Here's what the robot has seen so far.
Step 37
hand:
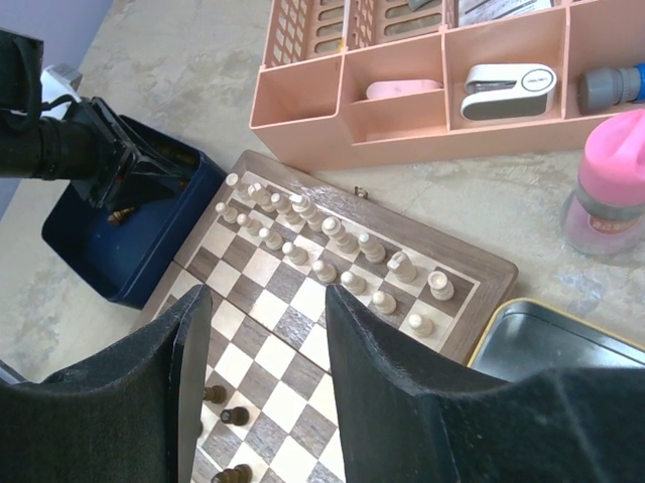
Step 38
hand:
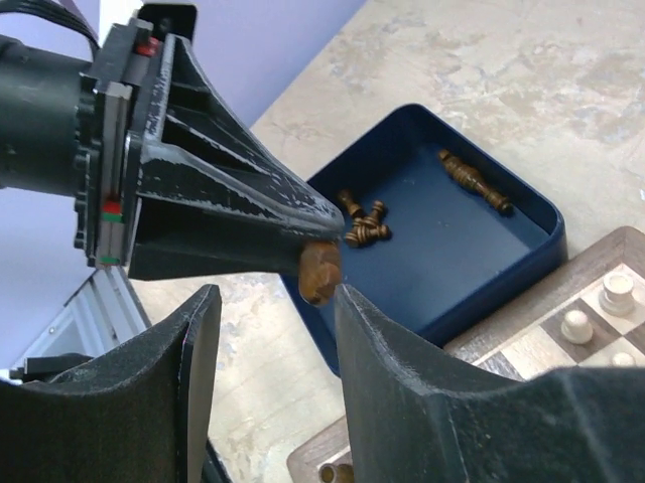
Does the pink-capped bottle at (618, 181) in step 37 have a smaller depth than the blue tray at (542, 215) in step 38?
yes
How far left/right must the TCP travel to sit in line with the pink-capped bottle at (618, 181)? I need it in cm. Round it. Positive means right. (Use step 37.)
18
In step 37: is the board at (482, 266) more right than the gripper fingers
yes
